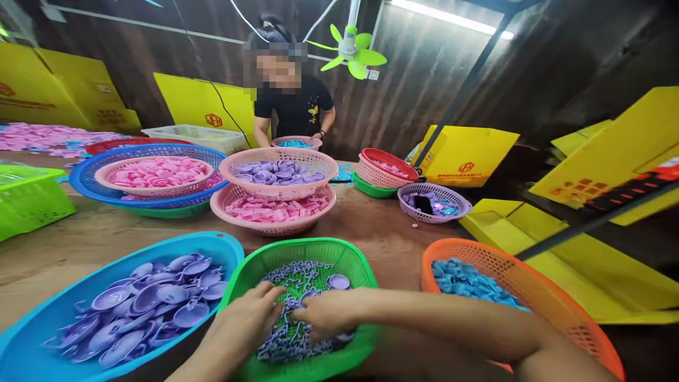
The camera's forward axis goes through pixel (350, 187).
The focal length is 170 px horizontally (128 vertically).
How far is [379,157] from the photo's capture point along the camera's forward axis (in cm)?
91.1

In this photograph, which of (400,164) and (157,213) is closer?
(157,213)

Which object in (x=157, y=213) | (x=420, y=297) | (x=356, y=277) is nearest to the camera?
(x=420, y=297)

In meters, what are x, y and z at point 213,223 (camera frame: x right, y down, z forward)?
(-0.440, 0.155, 0.541)

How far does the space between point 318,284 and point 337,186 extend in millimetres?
610

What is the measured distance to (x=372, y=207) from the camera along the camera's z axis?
777 millimetres

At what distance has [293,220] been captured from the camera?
0.451 m

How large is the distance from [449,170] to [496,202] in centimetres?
60.8

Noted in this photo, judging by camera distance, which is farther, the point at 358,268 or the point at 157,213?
the point at 157,213

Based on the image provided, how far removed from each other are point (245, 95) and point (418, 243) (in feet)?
4.974

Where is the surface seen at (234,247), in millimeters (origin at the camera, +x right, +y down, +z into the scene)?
(-259, 180, 376)

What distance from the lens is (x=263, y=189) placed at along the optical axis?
0.461m

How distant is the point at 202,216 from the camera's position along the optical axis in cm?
54.1

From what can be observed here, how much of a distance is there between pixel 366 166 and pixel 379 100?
1558mm

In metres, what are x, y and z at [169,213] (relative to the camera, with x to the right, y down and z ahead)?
(-0.542, 0.106, 0.502)

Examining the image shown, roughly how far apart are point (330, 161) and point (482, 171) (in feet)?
6.254

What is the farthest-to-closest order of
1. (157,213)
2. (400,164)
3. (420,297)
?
(400,164) → (157,213) → (420,297)

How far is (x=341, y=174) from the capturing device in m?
1.048

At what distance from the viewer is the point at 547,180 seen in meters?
1.042

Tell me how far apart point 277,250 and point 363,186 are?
531 millimetres

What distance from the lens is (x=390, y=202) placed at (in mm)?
824

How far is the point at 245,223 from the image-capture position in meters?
0.427
